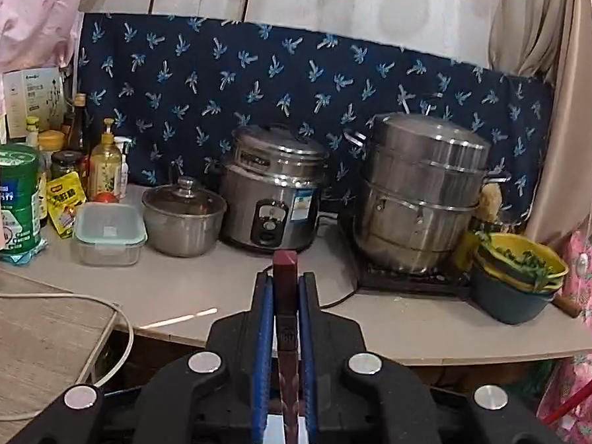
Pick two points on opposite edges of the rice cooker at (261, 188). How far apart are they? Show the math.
Actual size ≈ 22.5 cm
Opposite edges: (221, 180), (318, 200)
Size in the image = √((318 - 221)² + (200 - 180)²) = 99 px
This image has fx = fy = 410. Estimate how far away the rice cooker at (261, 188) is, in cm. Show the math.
Depth = focal length · actual size / size in the image = 410 · 22.5 / 99 = 93.2 cm
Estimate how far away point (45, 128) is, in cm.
93.9
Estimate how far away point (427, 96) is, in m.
1.106
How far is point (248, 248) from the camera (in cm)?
91.4
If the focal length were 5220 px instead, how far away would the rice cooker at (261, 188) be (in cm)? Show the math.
Depth = focal length · actual size / size in the image = 5220 · 22.5 / 99 = 1186.4 cm
